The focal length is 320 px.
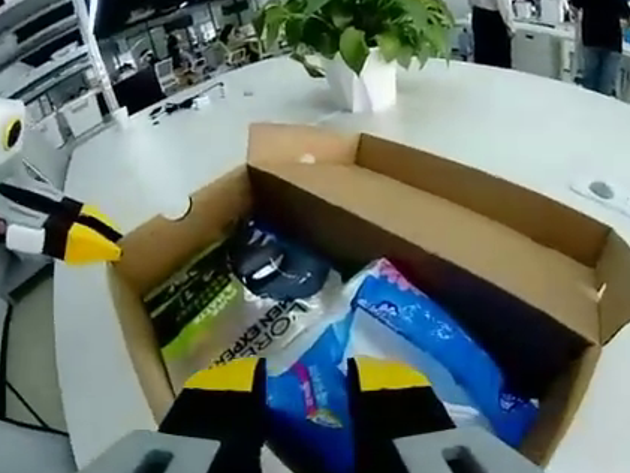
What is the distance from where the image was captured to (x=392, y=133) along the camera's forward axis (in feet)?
1.576

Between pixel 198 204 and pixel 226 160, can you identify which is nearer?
pixel 198 204

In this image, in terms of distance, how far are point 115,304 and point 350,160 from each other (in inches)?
11.61

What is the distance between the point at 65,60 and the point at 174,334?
2.135 m

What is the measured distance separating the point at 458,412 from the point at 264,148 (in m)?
0.261

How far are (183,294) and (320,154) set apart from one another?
20.3 cm

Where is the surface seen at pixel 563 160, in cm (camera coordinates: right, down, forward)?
(35.7, -10.2, 33.8)

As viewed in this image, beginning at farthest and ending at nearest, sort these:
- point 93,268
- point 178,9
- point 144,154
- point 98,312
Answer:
point 178,9 → point 144,154 → point 93,268 → point 98,312

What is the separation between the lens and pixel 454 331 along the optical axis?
0.142 metres

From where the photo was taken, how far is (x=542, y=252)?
203 mm

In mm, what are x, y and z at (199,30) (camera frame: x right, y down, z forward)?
(-2295, -4121, 5048)

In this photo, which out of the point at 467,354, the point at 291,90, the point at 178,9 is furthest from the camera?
the point at 178,9

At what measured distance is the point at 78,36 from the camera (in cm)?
219.3

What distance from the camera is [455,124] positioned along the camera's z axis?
1.544 ft

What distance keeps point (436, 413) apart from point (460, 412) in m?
0.058

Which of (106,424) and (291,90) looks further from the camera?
(291,90)

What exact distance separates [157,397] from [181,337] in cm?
6.8

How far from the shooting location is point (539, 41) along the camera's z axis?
1.806 metres

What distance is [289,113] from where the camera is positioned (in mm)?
663

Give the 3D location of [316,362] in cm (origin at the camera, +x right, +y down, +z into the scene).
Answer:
(0.1, 5.9, 13.8)

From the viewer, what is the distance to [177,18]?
4.715 meters

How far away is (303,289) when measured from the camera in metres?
0.178
